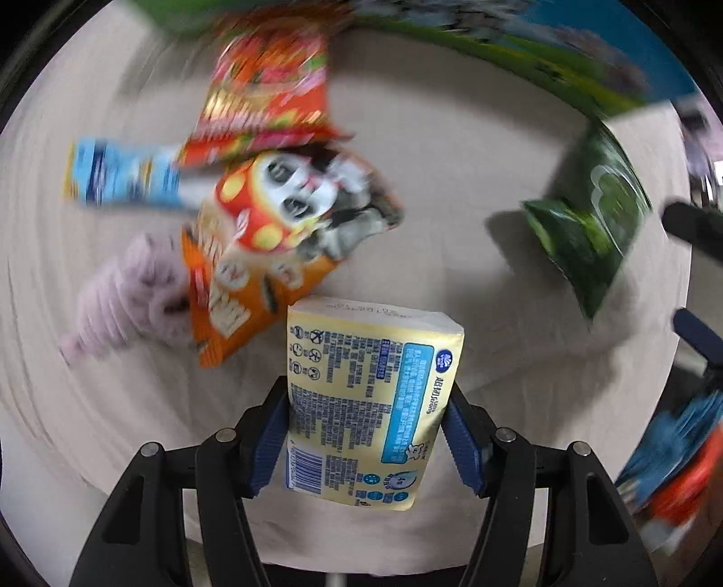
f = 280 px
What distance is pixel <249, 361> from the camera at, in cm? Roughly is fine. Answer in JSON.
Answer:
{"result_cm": 15}
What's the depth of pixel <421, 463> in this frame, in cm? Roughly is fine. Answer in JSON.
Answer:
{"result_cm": 10}
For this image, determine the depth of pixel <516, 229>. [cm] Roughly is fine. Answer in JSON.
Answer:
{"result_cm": 14}
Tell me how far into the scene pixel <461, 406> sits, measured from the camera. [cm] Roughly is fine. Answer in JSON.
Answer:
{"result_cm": 9}
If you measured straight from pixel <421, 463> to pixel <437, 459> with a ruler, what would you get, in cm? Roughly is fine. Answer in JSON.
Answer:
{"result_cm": 8}
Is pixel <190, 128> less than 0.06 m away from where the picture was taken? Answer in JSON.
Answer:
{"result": false}
